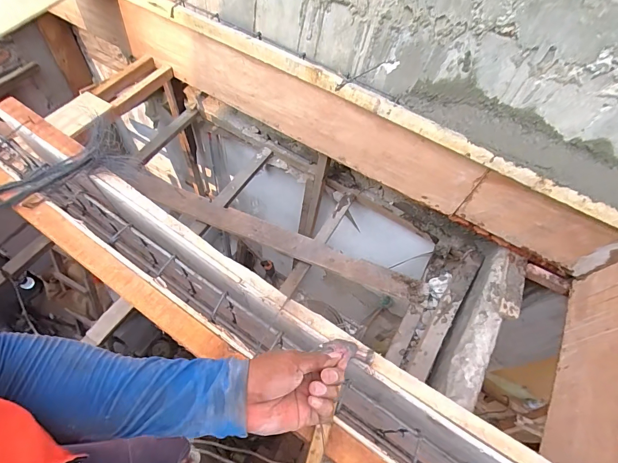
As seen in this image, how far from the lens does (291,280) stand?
5.048 feet

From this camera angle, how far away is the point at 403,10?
1.117 metres

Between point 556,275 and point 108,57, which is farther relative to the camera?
point 108,57

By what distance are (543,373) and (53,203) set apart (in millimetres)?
2722

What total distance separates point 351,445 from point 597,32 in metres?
1.156

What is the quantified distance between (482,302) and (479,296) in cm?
3.0

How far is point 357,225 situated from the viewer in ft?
6.824

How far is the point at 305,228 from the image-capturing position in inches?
82.17

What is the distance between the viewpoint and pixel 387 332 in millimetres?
2808

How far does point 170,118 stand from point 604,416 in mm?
2174

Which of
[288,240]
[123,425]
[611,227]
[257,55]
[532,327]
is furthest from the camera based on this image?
[532,327]

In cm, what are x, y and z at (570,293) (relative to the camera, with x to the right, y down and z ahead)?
(92.0, 21.9, 129.3)

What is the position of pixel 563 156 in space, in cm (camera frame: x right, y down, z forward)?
(80.7, -24.1, 116.2)

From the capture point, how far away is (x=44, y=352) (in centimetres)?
32.7

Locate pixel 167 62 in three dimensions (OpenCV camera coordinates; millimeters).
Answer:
(-631, -748, 1506)

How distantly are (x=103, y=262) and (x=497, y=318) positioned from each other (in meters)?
1.256

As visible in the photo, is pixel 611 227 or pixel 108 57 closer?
pixel 611 227

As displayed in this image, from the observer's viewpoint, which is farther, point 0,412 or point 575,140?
point 575,140

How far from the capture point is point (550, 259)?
129.4cm

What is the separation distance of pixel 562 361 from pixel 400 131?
88.3cm

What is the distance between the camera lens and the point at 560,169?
1177 mm

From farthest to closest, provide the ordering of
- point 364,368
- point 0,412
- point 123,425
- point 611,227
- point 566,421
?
point 611,227, point 566,421, point 364,368, point 123,425, point 0,412

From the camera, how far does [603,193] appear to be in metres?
1.121
